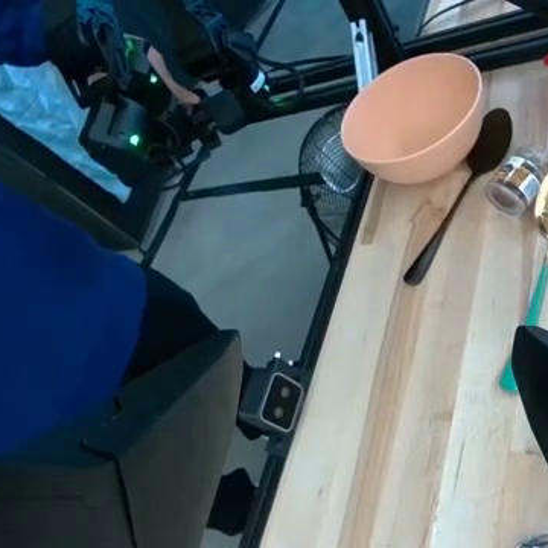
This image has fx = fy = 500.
1. If the gripper sweeps from the far left of the camera view to the far right, does it pass the spice jar after or before passing its current position?
after
2. For a grab at the centre of this view, which way should the robot correct to get the spice jar, left or right?
right
